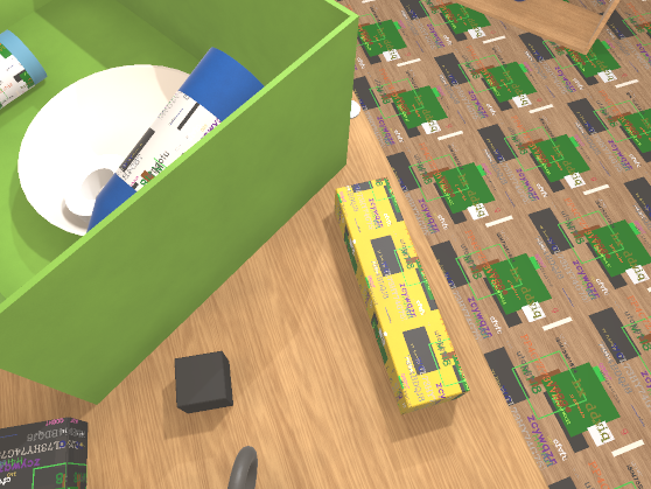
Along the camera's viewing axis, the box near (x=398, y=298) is 39 cm out.
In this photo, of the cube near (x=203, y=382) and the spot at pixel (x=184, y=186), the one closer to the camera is the spot at pixel (x=184, y=186).
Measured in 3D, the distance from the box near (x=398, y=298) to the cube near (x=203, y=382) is 16 cm.
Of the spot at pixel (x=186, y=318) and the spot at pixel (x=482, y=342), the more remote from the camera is the spot at pixel (x=482, y=342).
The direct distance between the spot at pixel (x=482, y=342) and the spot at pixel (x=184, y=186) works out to 120 cm.
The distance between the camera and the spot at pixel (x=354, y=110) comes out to 52 cm.
